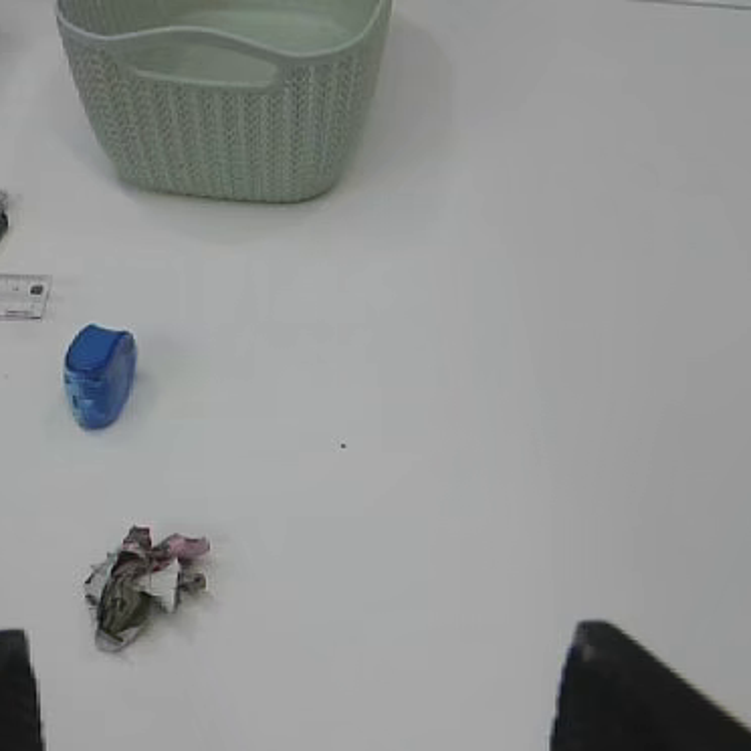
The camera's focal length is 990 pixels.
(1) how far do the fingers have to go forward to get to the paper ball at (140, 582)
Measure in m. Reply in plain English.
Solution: The approach-axis offset between the TCP and the paper ball at (140, 582) is 0.205 metres.
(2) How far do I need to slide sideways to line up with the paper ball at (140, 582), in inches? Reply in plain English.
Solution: Lining my fingers up with the paper ball at (140, 582) takes a sideways move of 2.0 inches to the left.
